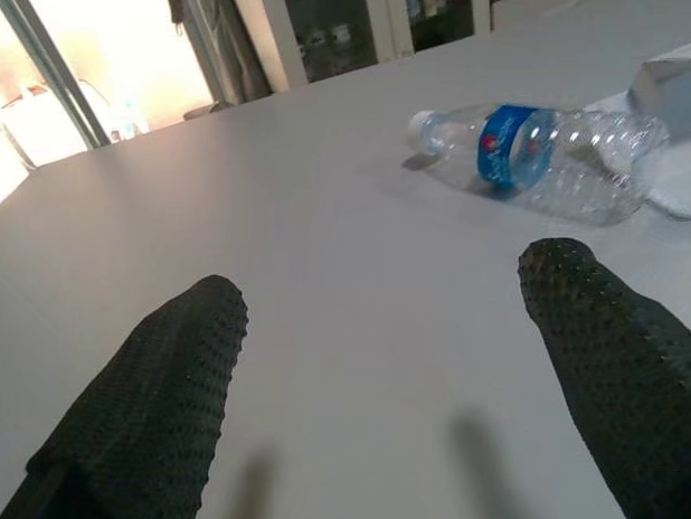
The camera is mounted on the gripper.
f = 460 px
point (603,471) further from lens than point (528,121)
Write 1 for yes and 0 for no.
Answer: 0
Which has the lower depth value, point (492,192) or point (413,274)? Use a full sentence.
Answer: Out of point (492,192) and point (413,274), closest to the camera is point (413,274).
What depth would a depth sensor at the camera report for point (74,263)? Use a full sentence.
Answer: Judging by eye, point (74,263) is 35.0 cm from the camera.
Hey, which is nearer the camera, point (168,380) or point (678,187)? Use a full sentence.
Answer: Weighing point (168,380) against point (678,187) for camera distance, the nearer is point (168,380).
